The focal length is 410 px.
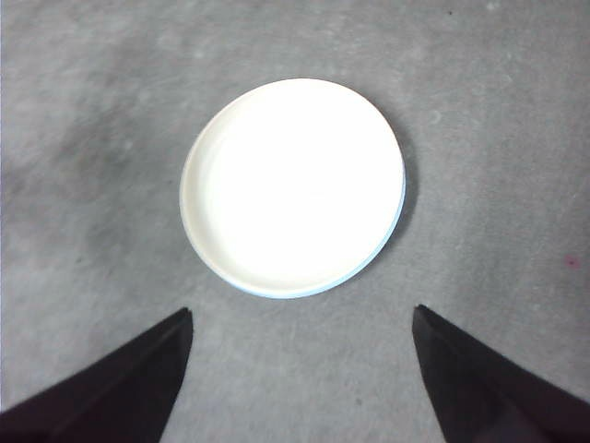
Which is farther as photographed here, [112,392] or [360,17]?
[360,17]

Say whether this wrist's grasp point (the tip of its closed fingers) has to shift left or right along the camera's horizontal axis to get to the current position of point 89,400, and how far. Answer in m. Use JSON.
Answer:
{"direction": "left", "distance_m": 0.039}

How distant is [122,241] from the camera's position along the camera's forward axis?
427mm

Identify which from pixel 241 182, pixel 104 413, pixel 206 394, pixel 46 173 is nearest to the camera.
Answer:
pixel 104 413

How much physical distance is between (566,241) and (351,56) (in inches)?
10.59

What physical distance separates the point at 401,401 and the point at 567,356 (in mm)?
121

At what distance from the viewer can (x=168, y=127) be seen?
0.465 m

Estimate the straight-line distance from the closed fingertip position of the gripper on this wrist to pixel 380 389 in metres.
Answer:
0.228

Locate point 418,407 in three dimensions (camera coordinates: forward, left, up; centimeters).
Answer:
(30.9, -8.6, -13.8)

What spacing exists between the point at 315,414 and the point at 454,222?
7.55 inches

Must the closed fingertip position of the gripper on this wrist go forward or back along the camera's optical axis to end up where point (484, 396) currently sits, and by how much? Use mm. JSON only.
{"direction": "back", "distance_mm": 41}

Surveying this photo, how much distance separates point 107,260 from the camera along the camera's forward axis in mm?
424

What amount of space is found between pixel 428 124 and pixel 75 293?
38.4 centimetres

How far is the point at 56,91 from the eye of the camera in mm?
534

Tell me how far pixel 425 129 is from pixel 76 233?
37.4 cm

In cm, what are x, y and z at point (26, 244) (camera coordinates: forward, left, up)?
(45.8, 30.3, -2.6)

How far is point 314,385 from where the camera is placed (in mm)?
333

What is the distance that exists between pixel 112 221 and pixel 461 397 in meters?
0.419

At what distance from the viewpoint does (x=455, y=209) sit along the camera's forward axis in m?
0.353

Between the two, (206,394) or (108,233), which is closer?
(206,394)

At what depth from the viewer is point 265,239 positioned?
384mm

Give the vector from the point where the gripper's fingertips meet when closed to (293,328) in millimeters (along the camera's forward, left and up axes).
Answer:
(231, 8, -62)

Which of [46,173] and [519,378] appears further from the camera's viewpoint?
[46,173]

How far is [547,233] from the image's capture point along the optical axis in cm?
32.8

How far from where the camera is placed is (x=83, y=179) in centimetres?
46.8

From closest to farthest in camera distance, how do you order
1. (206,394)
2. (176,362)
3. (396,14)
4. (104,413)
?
(104,413) < (176,362) < (206,394) < (396,14)

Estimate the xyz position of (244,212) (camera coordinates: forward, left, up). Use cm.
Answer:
(39.7, 5.5, 0.7)
